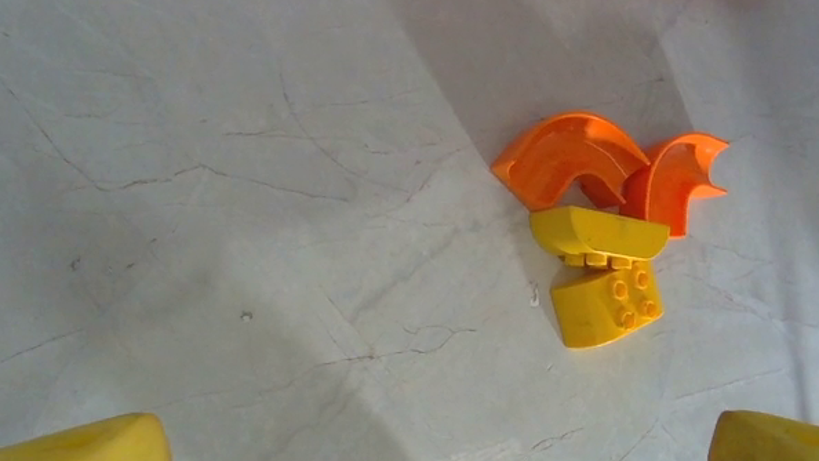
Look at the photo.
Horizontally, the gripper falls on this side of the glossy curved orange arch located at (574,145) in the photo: left
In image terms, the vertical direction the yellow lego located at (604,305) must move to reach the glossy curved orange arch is up.
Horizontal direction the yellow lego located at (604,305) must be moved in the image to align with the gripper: left.
